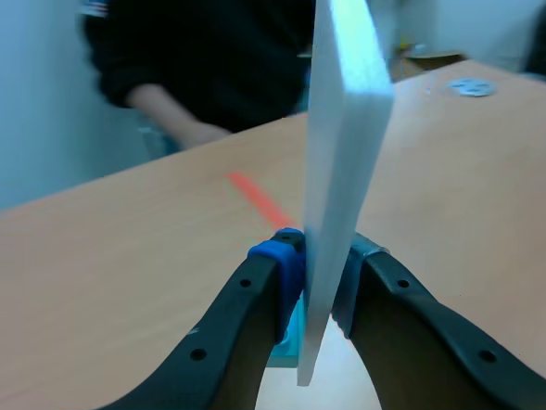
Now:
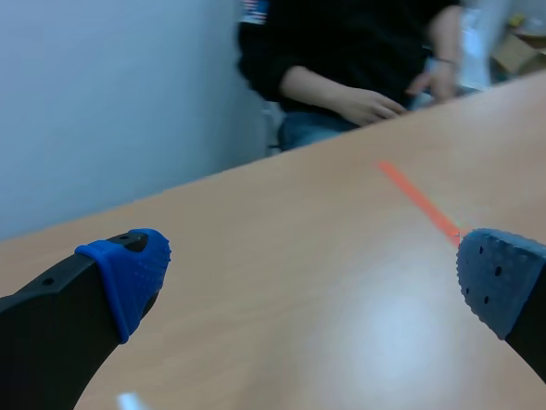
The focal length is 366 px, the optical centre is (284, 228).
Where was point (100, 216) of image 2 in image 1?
out of view
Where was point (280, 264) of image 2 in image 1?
[129, 306]
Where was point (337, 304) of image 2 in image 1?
hidden
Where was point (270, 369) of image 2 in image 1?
out of view
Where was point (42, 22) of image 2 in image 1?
out of view
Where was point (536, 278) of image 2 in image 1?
on the gripper
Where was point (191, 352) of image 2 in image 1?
out of view
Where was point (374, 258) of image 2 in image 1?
hidden
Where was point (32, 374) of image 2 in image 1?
on the gripper
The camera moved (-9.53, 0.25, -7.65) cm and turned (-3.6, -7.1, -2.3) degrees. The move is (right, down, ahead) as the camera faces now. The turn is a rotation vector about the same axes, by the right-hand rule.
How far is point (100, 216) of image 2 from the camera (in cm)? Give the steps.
In image 1: out of view, so can't triangulate
Depth ~ 52.3 cm
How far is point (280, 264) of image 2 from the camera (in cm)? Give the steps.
In image 1: (129, 306)
Lens distortion: small
With the camera's turn undone = (129, 306) rotated by (3.6, 7.1, 2.3) degrees = (179, 274)
Parallax in x = 179 - 280 = -101 px
Pixels from centre = 179 - 284 = -105 px
Depth = (focal length * move right - pixels from centre * move ahead) / parallax = (366 * (-9.53) - (-105) * (-7.65)) / (-101) = (-3487.98 - 803.25) / (-101) = -4291.23 / (-101) = 42.5 cm
